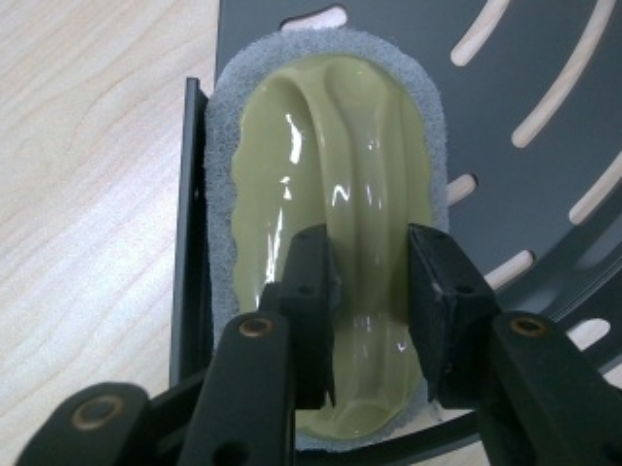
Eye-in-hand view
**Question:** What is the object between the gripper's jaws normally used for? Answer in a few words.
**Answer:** Scrubbing and cleaning surfaces

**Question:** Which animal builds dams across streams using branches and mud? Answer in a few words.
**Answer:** The beaver

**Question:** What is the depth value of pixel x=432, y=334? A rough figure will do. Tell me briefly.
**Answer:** Pixel x=432, y=334 sits about 81 mm away.

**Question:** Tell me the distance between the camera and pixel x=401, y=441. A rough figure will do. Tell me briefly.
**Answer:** The camera is 142 mm from pixel x=401, y=441.

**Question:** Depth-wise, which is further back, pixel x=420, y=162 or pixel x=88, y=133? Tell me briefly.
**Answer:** Pixel x=88, y=133 is more distant.

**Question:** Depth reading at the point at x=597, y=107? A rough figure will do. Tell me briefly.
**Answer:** 164 mm.

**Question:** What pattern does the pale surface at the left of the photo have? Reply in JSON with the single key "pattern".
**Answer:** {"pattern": "wood grain"}

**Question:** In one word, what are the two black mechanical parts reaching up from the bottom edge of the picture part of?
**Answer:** Gripper

